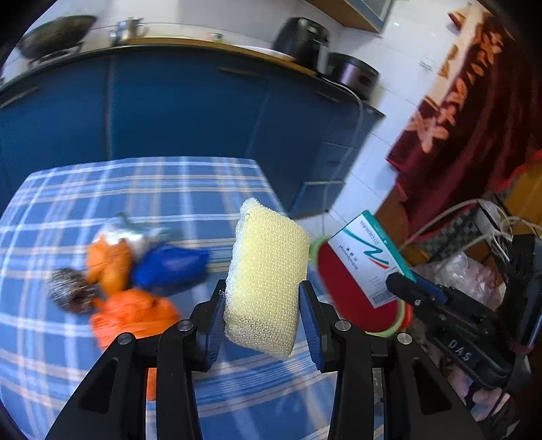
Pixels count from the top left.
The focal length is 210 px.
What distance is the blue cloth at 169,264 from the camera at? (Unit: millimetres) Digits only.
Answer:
179
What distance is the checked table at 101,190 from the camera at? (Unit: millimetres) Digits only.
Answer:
258
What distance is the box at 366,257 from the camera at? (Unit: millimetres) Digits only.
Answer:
178
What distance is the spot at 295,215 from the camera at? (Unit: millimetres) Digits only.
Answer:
1209
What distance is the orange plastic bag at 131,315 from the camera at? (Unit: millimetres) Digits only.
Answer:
137
